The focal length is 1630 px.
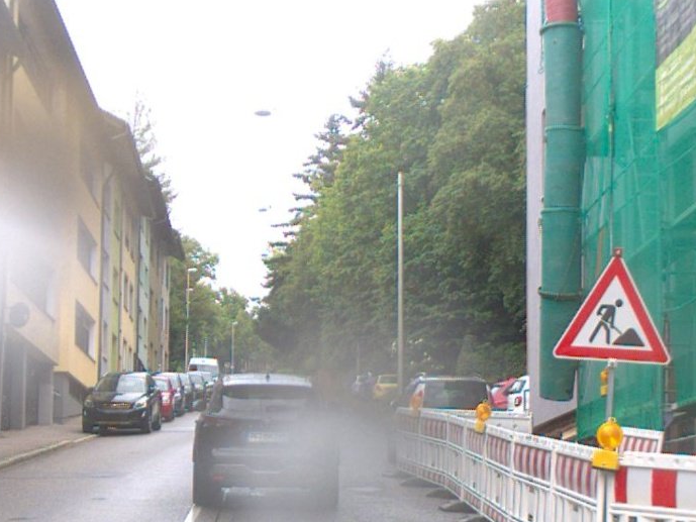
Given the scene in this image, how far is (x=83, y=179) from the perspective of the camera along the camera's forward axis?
55350 mm

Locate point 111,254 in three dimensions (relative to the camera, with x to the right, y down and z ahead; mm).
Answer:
(-9516, -235, 65548)

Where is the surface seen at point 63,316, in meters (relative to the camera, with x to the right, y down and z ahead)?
(-9.20, 1.71, 52.26)

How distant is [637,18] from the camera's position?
20714mm

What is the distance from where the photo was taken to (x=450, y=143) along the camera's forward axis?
7519cm

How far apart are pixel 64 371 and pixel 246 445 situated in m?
33.9

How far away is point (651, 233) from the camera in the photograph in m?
19.7

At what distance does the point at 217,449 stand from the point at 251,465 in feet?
1.39

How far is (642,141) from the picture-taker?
20021 mm

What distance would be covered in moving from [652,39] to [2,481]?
11484mm

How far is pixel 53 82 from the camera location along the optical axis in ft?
163

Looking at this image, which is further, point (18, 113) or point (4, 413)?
point (18, 113)

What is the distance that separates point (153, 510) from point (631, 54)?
8.12 meters

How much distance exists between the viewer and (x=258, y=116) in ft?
155

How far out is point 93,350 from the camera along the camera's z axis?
196ft

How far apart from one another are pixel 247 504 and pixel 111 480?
500 centimetres

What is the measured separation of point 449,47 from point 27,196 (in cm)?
3676

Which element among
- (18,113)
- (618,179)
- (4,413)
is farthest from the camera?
(18,113)

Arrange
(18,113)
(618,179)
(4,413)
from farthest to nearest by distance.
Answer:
1. (18,113)
2. (4,413)
3. (618,179)

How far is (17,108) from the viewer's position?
137 feet

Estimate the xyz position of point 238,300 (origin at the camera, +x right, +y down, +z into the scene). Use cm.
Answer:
(-129, 44, 1930)

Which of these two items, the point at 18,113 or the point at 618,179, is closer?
the point at 618,179
